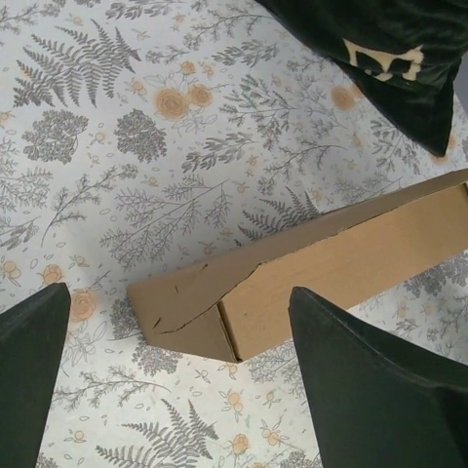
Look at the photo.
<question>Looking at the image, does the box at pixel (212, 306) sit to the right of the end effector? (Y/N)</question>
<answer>Y</answer>
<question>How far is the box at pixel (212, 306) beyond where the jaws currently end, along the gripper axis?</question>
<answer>0.05m</answer>
